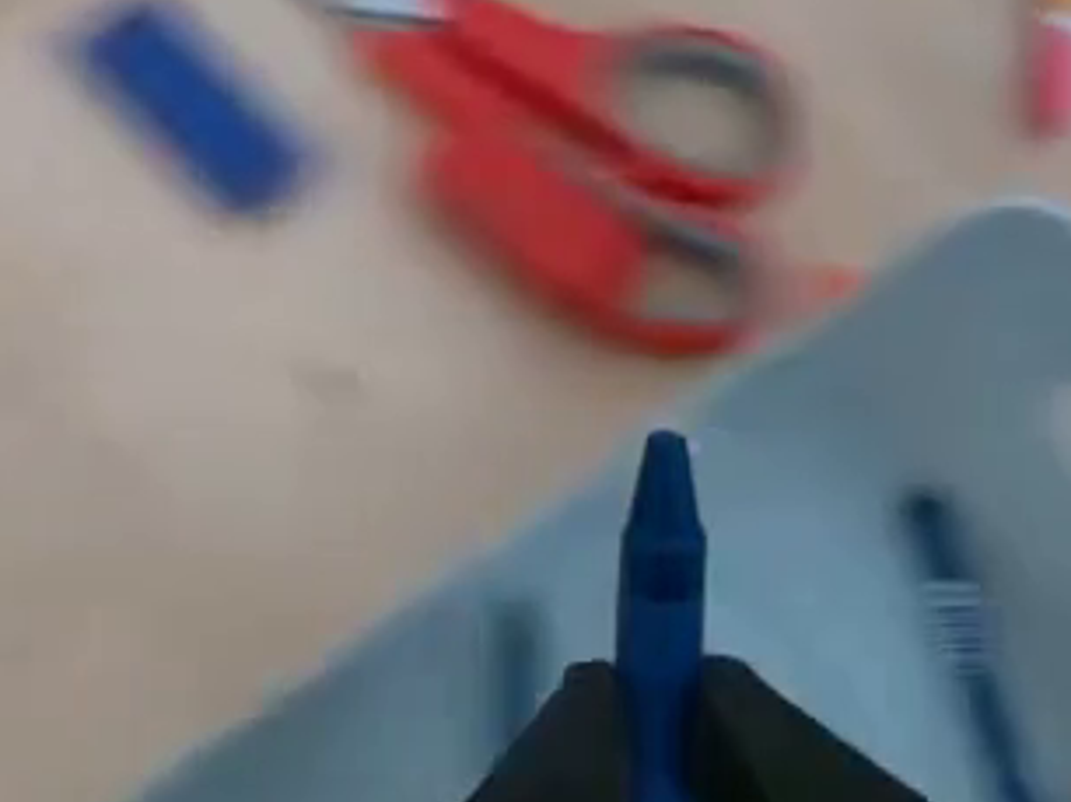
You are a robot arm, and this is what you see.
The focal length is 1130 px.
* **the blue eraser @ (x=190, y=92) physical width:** 1 inch.
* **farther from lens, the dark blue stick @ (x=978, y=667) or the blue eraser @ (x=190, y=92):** The dark blue stick.
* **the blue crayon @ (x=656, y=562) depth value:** 4 inches.
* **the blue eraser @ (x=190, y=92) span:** 2 inches.
